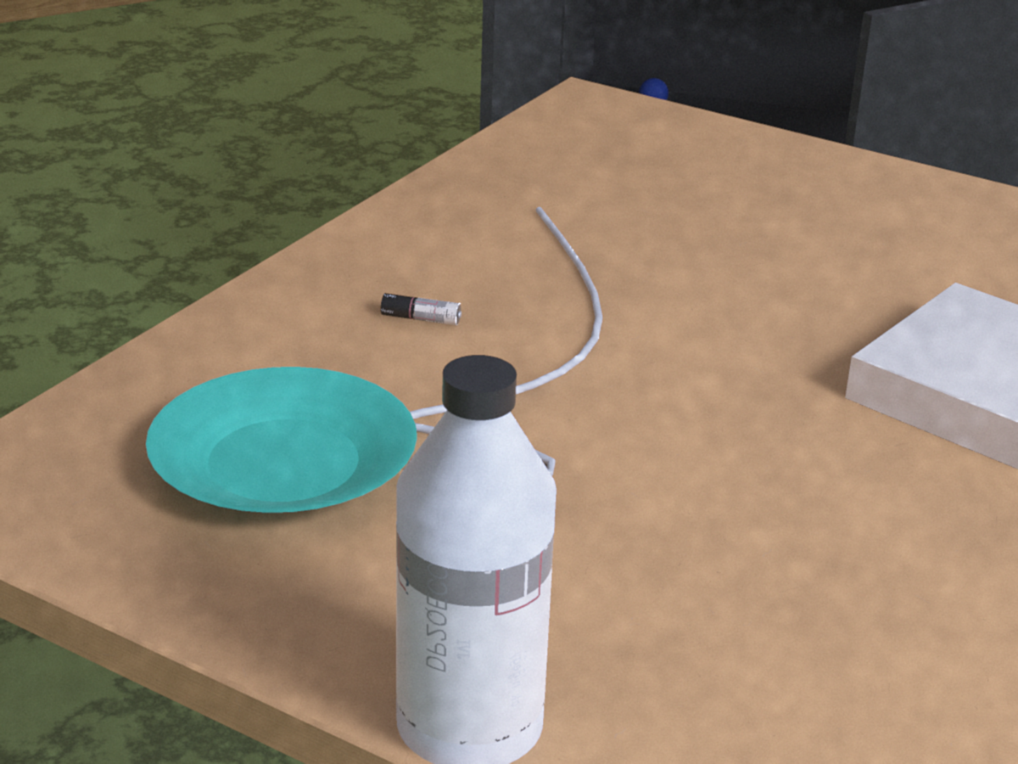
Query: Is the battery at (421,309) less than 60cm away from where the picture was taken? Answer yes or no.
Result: No
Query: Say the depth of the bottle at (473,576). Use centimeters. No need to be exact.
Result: Approximately 71cm
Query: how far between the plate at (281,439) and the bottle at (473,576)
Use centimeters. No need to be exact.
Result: Approximately 30cm
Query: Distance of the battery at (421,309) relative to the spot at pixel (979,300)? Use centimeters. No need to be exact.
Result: Approximately 35cm
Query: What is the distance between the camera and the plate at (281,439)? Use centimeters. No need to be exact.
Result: Approximately 98cm
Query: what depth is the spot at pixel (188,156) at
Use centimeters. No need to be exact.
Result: Approximately 364cm
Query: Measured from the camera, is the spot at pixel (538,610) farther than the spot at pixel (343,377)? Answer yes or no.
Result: No
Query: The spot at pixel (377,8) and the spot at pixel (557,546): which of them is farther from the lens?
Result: The spot at pixel (377,8)
